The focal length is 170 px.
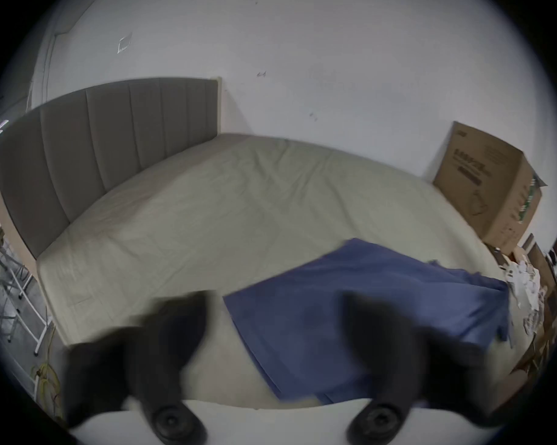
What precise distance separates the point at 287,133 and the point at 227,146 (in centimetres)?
38.1

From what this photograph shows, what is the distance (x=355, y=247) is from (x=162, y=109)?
2.584 ft

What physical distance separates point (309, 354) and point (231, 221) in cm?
26.7

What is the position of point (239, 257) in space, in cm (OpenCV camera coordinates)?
(-6.2, 5.6, 26.9)

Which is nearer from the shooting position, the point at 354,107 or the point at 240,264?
the point at 240,264

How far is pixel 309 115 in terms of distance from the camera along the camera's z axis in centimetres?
86.3

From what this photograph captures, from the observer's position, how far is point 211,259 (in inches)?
10.20

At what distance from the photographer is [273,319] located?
0.195 metres

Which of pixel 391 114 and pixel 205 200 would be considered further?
pixel 391 114

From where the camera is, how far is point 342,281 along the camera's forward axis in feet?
0.774

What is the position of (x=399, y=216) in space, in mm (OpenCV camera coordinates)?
(355, -16, 429)

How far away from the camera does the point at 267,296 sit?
8.61 inches

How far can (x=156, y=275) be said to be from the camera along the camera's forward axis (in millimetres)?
216

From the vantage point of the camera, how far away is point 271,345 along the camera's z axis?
168 mm

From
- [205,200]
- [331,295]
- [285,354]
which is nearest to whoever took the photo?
[285,354]

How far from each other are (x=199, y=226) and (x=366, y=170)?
2.437 feet

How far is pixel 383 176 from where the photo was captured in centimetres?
70.2
